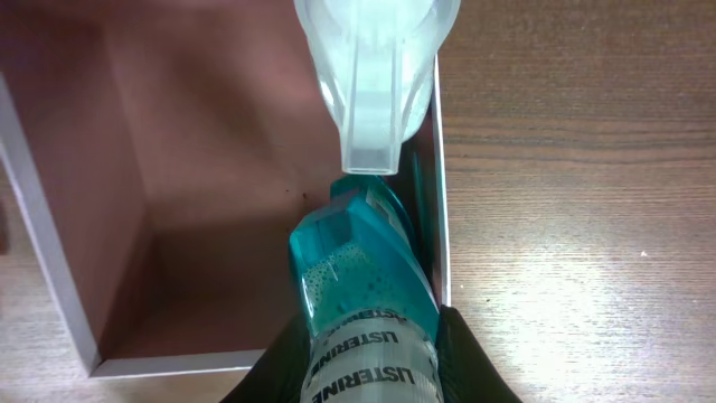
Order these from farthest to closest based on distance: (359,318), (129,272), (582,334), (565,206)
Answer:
(582,334), (565,206), (129,272), (359,318)

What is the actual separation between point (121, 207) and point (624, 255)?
350mm

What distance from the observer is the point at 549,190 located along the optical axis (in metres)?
0.252

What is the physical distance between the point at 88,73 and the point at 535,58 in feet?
0.898

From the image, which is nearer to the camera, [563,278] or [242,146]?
[242,146]

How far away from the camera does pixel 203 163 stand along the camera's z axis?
0.251 meters

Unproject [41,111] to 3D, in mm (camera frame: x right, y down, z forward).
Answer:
(-153, -43, 176)

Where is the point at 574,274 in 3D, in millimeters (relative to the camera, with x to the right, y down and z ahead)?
(164, 55, 268)

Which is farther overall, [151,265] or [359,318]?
[151,265]

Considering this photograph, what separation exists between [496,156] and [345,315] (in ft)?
0.642

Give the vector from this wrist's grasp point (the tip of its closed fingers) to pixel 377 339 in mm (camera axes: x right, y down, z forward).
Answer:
(5, -6, -19)

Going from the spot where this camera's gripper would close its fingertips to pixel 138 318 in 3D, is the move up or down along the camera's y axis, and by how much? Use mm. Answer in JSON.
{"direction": "down", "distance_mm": 42}

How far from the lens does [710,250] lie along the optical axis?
26.1 cm

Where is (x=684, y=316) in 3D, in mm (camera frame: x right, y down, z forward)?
(253, 89, 276)

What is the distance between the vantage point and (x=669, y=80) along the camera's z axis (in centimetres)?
23.2

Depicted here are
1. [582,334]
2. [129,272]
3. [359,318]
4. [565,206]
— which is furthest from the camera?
[582,334]

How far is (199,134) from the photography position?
0.807 feet

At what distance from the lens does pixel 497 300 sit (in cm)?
27.4

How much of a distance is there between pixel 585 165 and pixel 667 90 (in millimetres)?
67

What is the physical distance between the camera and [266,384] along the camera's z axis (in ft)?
0.199

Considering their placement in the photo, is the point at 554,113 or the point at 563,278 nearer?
the point at 554,113

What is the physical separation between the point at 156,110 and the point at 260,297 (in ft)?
0.487

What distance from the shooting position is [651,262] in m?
0.265

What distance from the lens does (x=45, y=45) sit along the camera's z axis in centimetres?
18.2

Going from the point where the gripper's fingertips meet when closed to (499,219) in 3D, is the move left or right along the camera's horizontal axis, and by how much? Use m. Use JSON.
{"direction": "right", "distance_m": 0.103}

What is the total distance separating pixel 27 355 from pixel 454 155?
37.3 centimetres

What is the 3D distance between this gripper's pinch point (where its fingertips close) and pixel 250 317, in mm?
164
